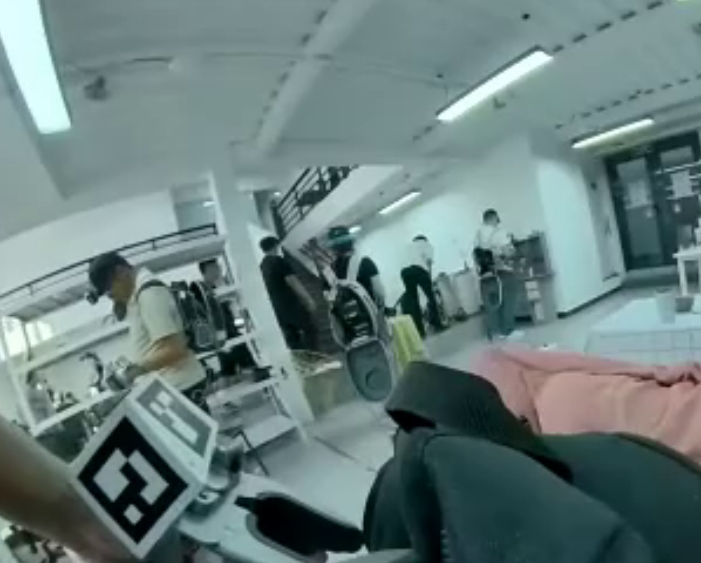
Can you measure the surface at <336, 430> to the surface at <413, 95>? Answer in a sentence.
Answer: Between the surface at <336, 430> and the surface at <413, 95>, the distance is 11.1 feet.
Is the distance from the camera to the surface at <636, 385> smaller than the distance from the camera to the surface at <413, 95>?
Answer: Yes.
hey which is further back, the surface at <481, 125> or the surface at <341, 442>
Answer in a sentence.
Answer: Looking at the surface at <481, 125> and the surface at <341, 442>, the one further back is the surface at <481, 125>.
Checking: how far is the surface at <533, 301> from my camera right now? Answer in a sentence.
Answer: The surface at <533, 301> lies at roughly 14.6 feet from the camera.
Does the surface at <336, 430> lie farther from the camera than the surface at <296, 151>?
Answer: No.
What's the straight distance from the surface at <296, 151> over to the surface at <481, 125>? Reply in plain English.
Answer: Straight-line distance, the surface at <296, 151> to the surface at <481, 125>: 7.9 feet.
